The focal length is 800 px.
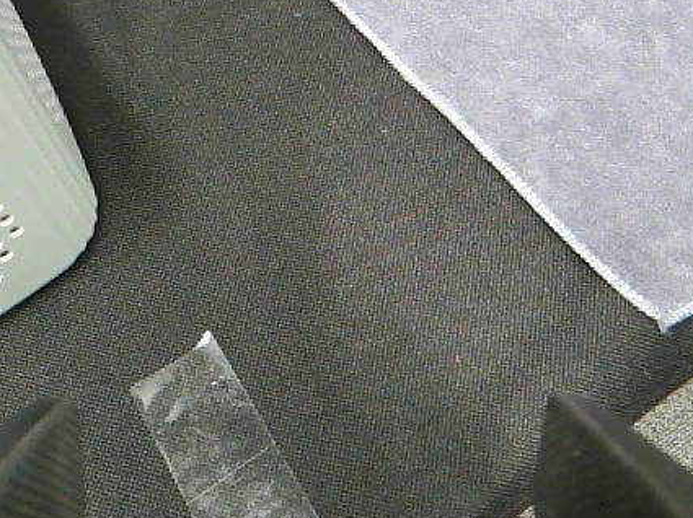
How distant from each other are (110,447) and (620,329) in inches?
9.08

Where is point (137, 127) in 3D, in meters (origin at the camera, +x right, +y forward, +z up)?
(-0.113, 0.431, 0.071)

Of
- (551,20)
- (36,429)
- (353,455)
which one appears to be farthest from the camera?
(551,20)

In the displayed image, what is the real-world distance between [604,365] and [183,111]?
0.815ft

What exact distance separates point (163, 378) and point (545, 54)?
258 mm

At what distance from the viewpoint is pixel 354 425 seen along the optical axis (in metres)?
0.351

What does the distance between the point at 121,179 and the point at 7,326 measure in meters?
0.093

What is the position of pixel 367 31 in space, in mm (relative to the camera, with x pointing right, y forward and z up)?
(12, 447, 127)

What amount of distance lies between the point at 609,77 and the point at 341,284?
0.177 m

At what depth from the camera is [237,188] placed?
16.08 inches

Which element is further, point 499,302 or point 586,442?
point 499,302

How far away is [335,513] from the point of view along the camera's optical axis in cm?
33.5

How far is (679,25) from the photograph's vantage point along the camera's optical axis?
1.419 ft

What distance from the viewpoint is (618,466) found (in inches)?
3.83

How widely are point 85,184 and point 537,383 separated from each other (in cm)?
22.7

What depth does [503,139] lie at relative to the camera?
16.09 inches

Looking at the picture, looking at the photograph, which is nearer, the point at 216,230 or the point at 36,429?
the point at 36,429

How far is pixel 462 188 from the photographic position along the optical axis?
1.308ft

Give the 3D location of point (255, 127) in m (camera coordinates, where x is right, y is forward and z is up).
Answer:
(-0.049, 0.424, 0.070)

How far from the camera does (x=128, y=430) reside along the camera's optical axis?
1.170 feet

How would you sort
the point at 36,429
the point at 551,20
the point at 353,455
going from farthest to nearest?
1. the point at 551,20
2. the point at 353,455
3. the point at 36,429

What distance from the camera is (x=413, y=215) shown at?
394mm
